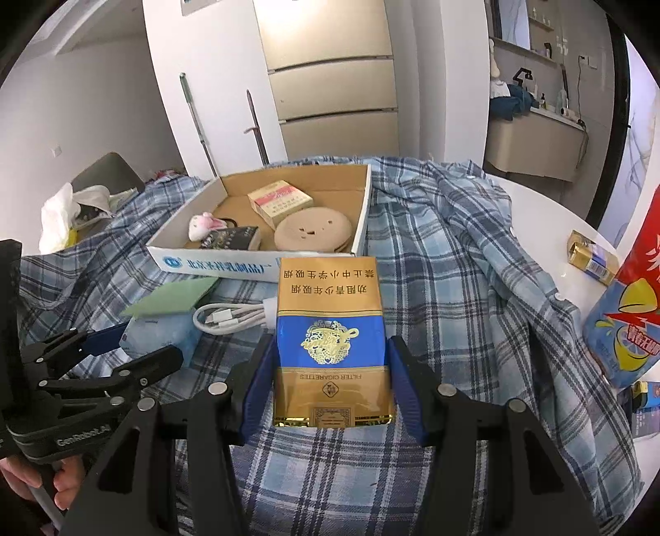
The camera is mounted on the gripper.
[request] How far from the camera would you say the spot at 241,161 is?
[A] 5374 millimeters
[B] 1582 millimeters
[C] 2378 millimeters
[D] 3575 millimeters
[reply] B
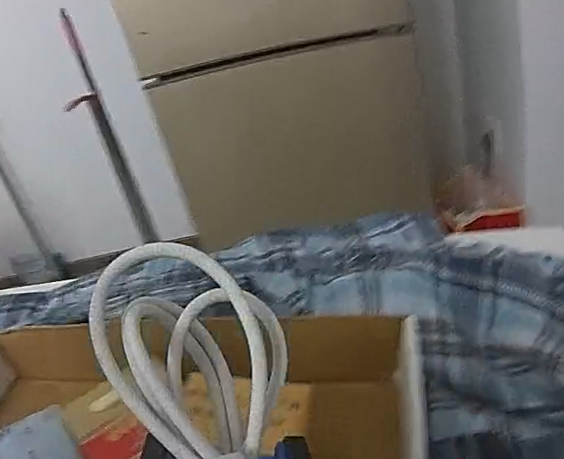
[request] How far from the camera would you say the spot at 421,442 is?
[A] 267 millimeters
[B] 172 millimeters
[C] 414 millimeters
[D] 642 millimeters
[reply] B
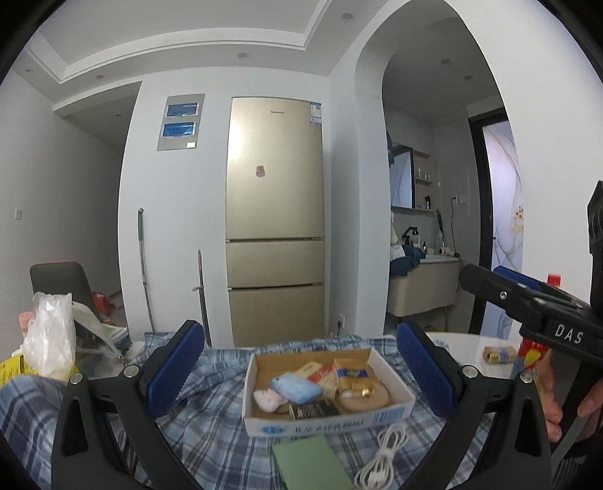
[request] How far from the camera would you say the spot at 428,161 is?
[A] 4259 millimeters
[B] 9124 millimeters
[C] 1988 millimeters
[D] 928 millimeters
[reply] C
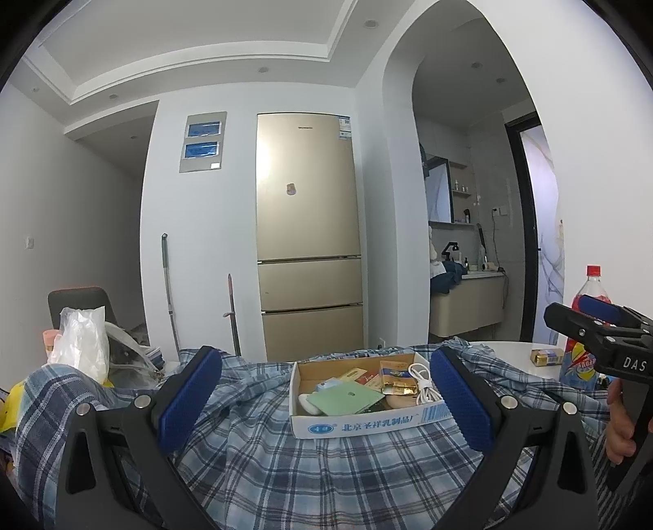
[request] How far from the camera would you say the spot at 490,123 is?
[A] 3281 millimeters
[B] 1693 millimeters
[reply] B
